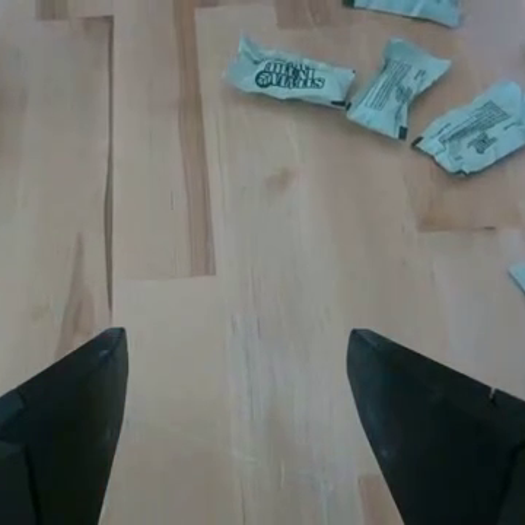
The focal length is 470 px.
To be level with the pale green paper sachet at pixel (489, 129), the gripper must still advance 12.6cm.
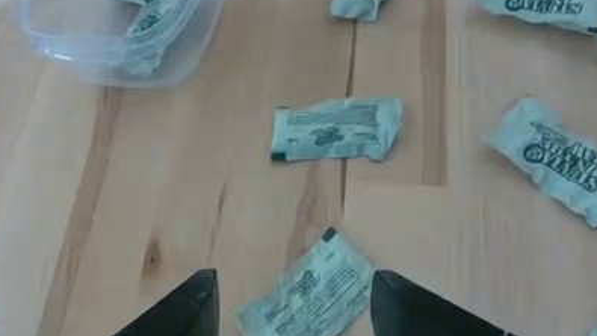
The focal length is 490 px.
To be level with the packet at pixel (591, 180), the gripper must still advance 9.3cm.
